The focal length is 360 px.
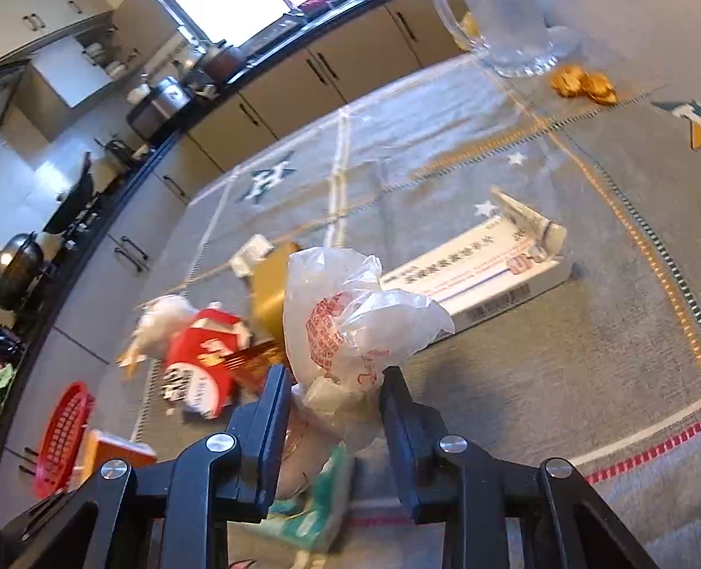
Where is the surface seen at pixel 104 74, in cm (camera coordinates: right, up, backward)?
(-130.0, 113.4, -131.8)

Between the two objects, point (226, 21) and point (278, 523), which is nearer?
point (278, 523)

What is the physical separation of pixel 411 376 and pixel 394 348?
0.281 feet

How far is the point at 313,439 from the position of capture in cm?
11.6

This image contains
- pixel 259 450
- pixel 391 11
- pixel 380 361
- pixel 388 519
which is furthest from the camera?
pixel 391 11

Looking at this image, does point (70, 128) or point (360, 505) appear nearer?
point (360, 505)

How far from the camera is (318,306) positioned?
11.5cm

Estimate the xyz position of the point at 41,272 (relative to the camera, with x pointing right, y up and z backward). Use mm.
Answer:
(-1089, 41, -908)

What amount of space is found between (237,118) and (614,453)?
1.707 metres

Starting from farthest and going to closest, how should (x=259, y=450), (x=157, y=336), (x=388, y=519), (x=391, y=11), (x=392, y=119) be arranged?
1. (x=391, y=11)
2. (x=392, y=119)
3. (x=157, y=336)
4. (x=388, y=519)
5. (x=259, y=450)

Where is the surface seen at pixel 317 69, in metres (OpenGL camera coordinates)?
(-0.125, 0.894, -1.285)

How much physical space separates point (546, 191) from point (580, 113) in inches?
4.23

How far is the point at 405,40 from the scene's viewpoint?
1.169 metres

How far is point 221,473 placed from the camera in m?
0.069

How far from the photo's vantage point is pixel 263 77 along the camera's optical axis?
1.315 meters

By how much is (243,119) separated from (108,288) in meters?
0.967

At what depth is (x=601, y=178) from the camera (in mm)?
186

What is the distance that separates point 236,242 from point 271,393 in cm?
32.4

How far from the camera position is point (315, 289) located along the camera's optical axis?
119 millimetres

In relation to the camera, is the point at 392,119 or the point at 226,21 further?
the point at 226,21

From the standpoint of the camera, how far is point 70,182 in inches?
53.05

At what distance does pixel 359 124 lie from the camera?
42.7 cm

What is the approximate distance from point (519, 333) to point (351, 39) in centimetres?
143.2
